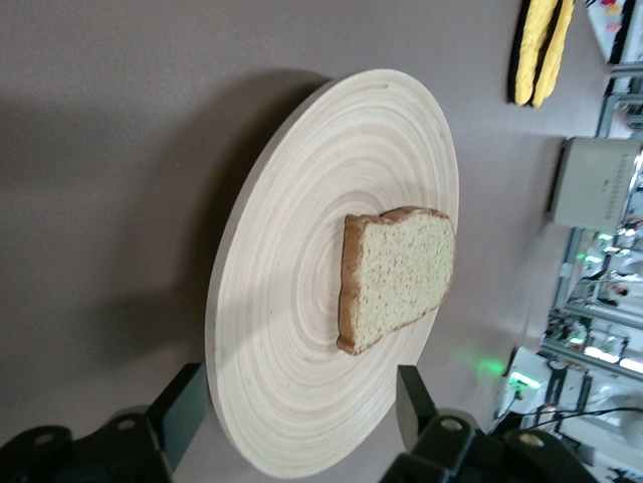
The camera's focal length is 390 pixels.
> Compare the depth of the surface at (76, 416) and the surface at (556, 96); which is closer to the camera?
the surface at (76, 416)
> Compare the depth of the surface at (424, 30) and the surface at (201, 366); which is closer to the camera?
the surface at (201, 366)
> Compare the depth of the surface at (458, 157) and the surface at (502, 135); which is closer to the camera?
the surface at (458, 157)
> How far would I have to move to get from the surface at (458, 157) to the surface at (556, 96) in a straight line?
557 millimetres
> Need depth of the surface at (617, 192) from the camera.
1006 millimetres
